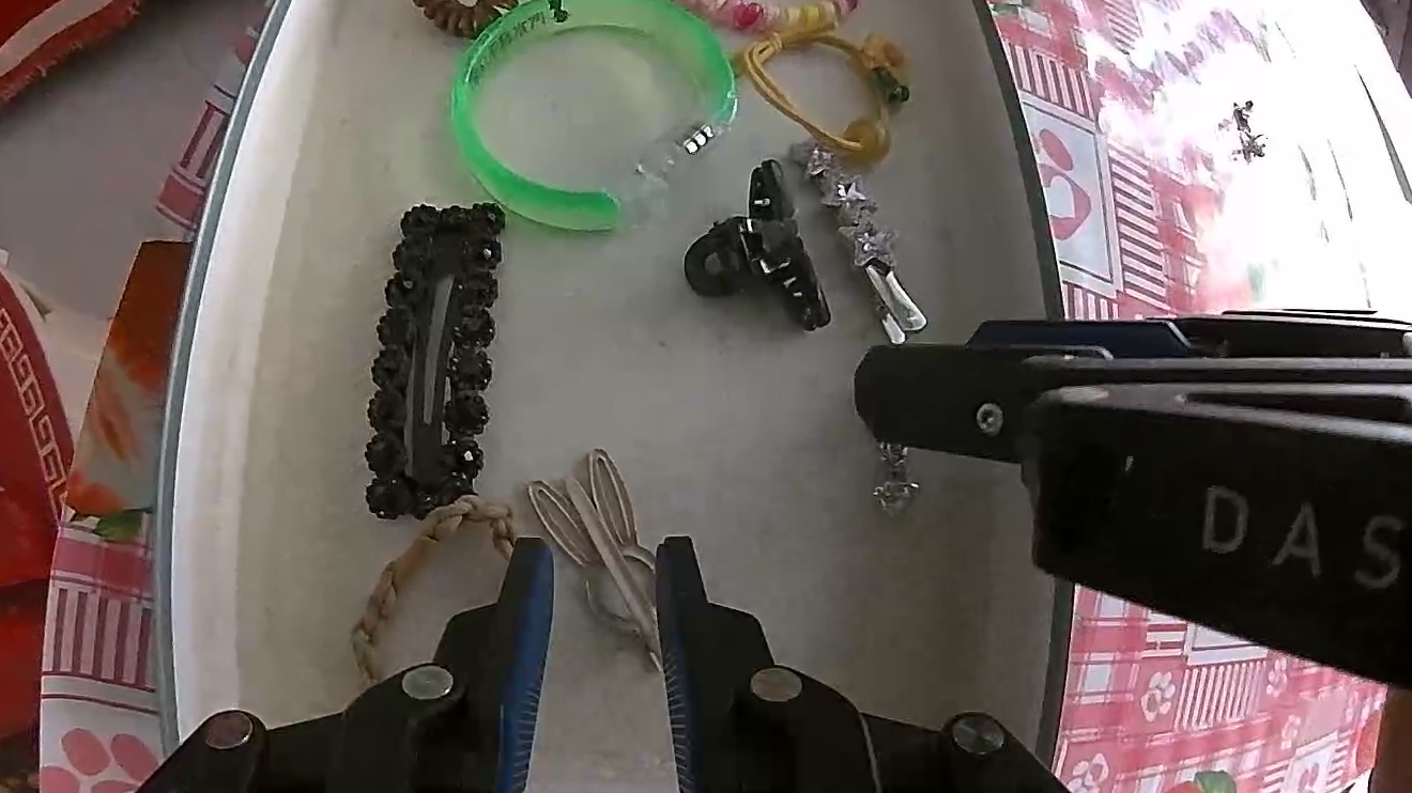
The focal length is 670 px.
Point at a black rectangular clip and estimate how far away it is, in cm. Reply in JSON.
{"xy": [434, 359], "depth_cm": 15.3}
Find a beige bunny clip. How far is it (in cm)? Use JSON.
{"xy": [599, 524], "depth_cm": 15.1}
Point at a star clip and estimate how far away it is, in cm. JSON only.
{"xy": [860, 235], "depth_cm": 16.1}
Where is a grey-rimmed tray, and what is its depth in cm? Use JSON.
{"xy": [920, 86], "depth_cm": 17.6}
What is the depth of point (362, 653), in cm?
14.3
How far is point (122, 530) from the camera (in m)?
0.140
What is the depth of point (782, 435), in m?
0.157
